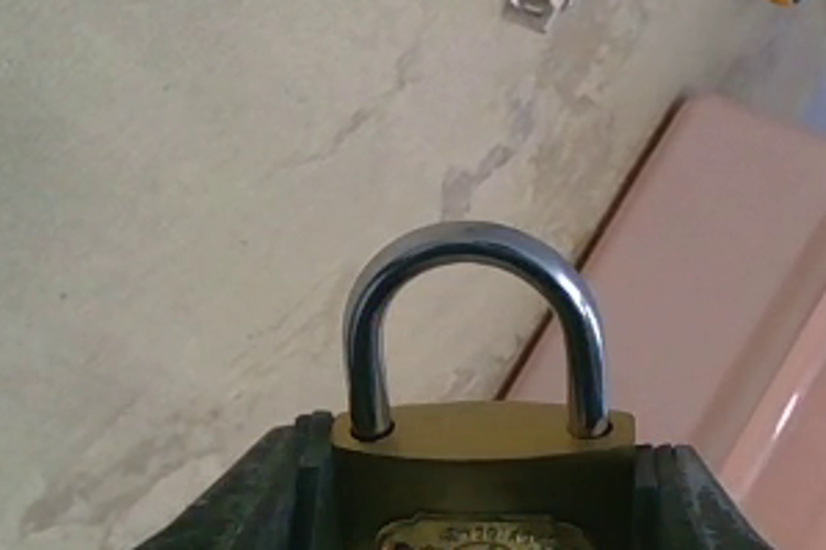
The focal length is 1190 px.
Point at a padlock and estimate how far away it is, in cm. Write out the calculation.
Pixel: (484, 485)
Edge pixels: (335, 440), (634, 440)
Size in the image = 634 - 335 = 299 px
True size ~ 3.4 cm
Distance from the camera = focal length * true size / size in the image = 1190 * 3.4 / 299 = 13.5 cm
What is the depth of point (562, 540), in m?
0.136
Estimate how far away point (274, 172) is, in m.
0.313
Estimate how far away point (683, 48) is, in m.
0.530
